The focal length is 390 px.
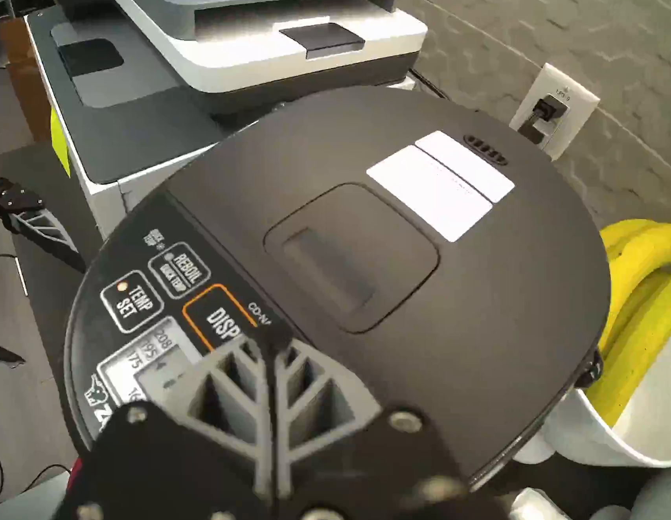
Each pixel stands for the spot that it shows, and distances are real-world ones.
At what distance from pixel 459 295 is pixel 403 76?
355mm

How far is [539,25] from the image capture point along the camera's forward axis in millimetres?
414

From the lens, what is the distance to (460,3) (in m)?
0.47

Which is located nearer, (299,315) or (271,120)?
(299,315)

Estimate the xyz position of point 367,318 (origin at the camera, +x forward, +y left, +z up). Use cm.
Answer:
(14.4, -1.2, -2.1)

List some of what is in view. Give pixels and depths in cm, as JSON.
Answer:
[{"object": "DISPENSE button", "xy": [222, 326], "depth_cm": 13.2}]

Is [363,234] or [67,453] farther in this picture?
[67,453]

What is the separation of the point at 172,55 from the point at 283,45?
0.314ft

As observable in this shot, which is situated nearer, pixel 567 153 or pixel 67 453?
pixel 567 153

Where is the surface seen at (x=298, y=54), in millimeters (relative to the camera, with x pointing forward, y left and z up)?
(313, 28, 176)

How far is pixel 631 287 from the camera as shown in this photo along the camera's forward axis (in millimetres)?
330

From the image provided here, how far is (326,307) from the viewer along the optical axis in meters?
0.14

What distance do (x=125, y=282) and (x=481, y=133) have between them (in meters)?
0.22

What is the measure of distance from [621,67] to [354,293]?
42.8 centimetres

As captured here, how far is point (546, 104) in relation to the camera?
0.41 m

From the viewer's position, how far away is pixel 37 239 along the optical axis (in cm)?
26.9

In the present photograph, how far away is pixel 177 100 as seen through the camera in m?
0.36

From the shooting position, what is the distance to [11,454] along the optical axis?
0.94m
